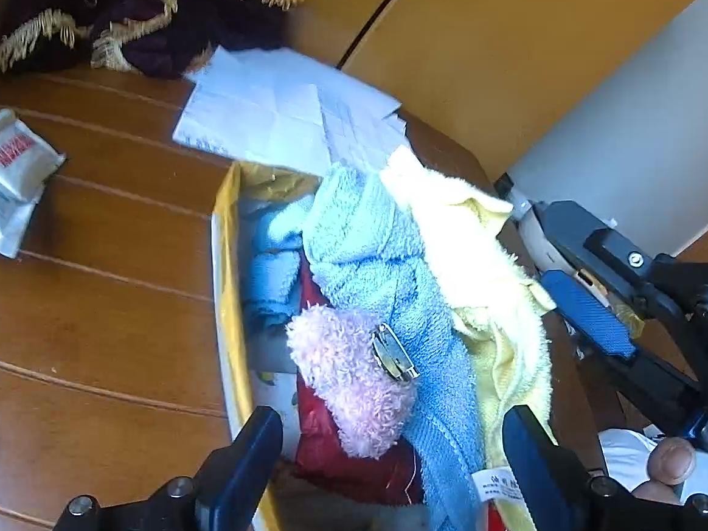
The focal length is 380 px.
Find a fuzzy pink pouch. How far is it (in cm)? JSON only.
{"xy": [353, 380], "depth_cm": 12.6}
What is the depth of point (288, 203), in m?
0.23
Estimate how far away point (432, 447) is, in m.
0.15
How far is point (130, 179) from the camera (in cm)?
19.0
